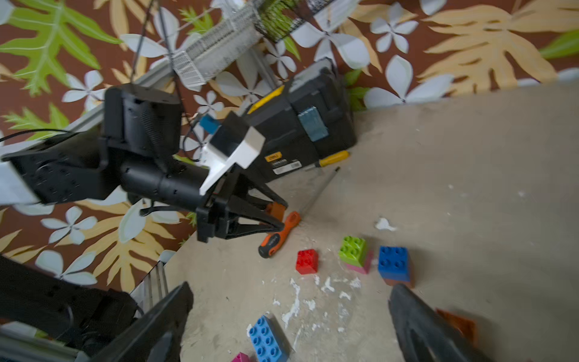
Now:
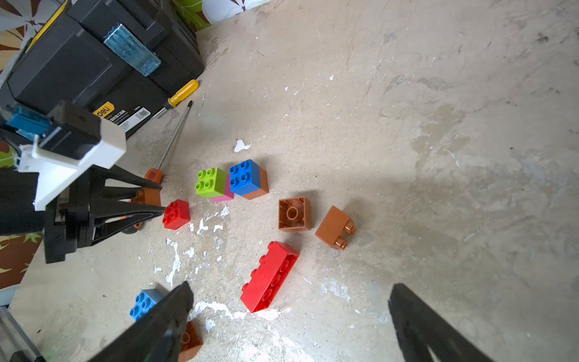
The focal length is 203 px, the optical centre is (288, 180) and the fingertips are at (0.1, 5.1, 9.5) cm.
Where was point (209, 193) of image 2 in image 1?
[350, 260]
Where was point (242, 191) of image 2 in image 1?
[388, 275]
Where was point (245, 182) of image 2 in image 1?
[397, 269]
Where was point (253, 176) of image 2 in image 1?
[407, 267]
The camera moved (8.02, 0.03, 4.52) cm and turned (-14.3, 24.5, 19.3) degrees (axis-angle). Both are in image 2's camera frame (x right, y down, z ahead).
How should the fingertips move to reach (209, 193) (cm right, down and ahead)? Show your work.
In image 1: (350, 260)
Lens distortion: small
With the camera's turn undone = (350, 260) rotated by (14.3, -24.5, -19.3) degrees = (274, 195)
Parallax in x = 274 - 209 = 65 px
Pixels from centre = 274 - 288 = -14 px
Depth = (focal length * move right - pixels from centre * move ahead) / parallax = (203 * 8.02 - (-14) * 4.52) / 65 = (1628.06 - (-63.28)) / 65 = 1691.34 / 65 = 26.0 cm
Right of the camera = (x - centre x) * depth / focal length = (209 - 288) * 26.0 / 203 = -10.1 cm
Down from the camera = (y - centre y) * depth / focal length = (193 - 180) * 26.0 / 203 = 1.7 cm
From the fingertips = (right, down, depth) - fingertips = (-10.1, 1.7, 26.0) - (0.1, 5.1, 9.5) = (-10.2, -3.4, 16.5) cm
Between the fingers? no
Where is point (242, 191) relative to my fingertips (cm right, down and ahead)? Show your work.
In image 1: (388, 275)
Lens distortion: small
With the camera's turn undone = (388, 275) rotated by (14.3, -24.5, -19.3) degrees = (305, 194)
Parallax in x = 305 - 242 = 63 px
Pixels from centre = 305 - 288 = 17 px
Depth = (focal length * move right - pixels from centre * move ahead) / parallax = (203 * 8.02 - 17 * 4.52) / 63 = (1628.06 - 76.84) / 63 = 1551.22 / 63 = 24.6 cm
Right of the camera = (x - centre x) * depth / focal length = (242 - 288) * 24.6 / 203 = -5.6 cm
Down from the camera = (y - centre y) * depth / focal length = (191 - 180) * 24.6 / 203 = 1.3 cm
From the fingertips = (right, down, depth) - fingertips = (-5.6, 1.3, 24.6) - (0.1, 5.1, 9.5) = (-5.7, -3.8, 15.1) cm
Between the fingers? no
